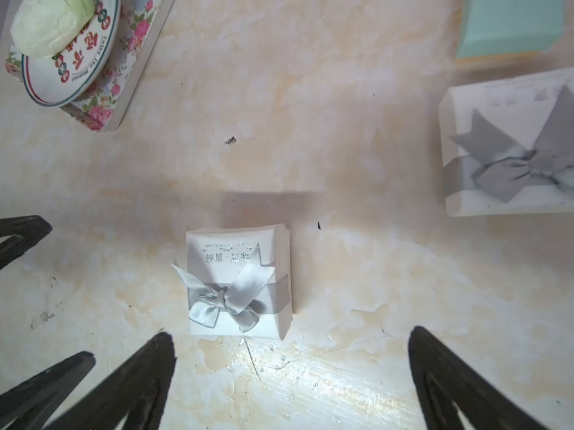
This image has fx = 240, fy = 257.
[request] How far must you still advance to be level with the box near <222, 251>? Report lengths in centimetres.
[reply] The approach-axis offset between the TCP and the box near <222, 251> is 8.4 cm.
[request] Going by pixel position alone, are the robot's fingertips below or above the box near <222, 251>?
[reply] The robot's fingertips appear below the box near <222, 251> in the image.
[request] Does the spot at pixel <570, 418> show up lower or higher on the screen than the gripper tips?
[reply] In the photo, the spot at pixel <570, 418> appears lower than the gripper tips.
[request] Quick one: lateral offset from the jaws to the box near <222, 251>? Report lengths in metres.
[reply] The TCP must translate sideways to align with the box near <222, 251>, by 0.053 m left.
